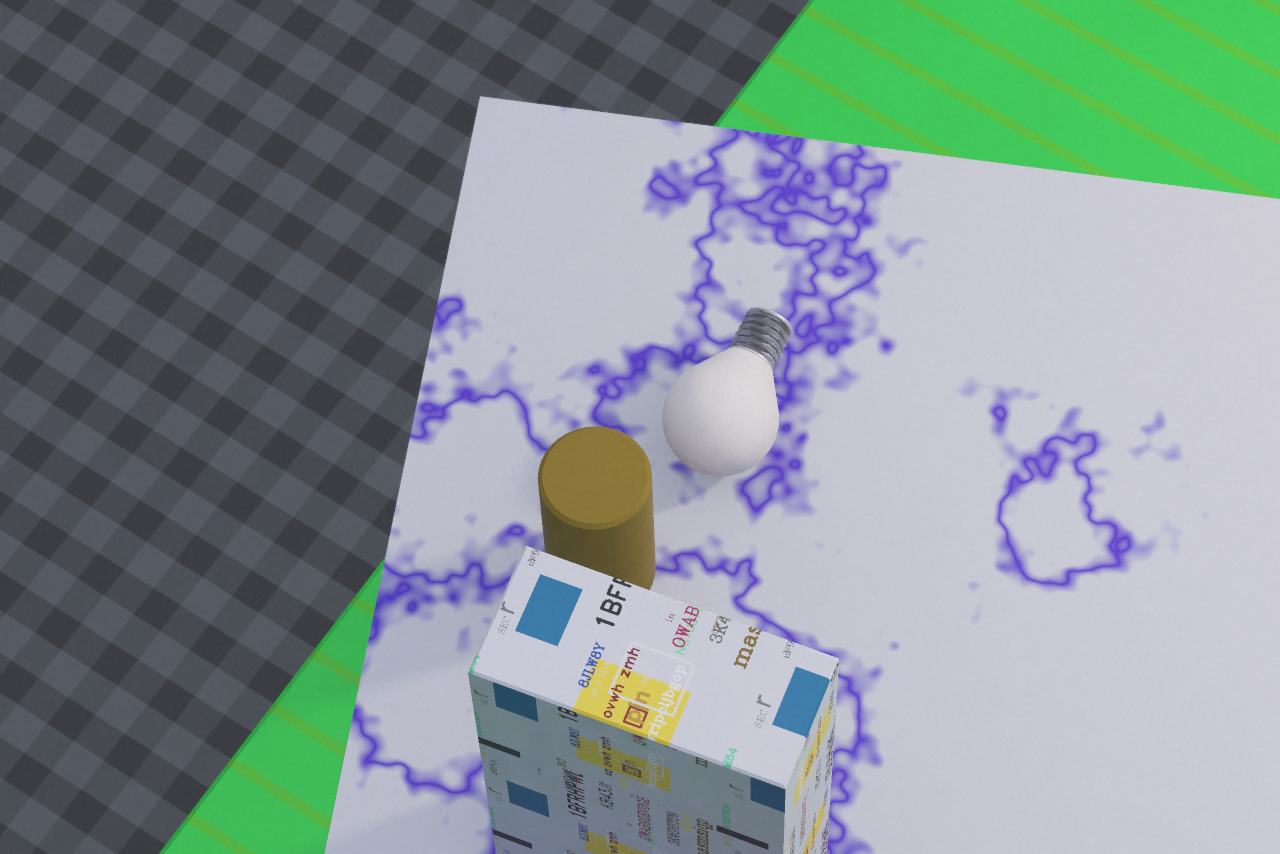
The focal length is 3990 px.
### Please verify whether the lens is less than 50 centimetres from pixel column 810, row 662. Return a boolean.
false

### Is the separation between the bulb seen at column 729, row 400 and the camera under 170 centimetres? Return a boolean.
true

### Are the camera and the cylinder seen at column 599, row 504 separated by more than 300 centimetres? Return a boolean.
false

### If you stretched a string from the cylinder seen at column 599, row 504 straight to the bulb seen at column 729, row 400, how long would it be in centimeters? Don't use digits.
seven centimetres

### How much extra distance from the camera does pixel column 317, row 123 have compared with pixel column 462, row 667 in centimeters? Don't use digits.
one hundred eight centimetres

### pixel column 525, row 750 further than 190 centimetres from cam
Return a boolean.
false

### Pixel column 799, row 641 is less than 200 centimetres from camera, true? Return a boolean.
true

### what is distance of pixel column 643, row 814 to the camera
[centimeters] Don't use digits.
one hundred fourteen centimetres

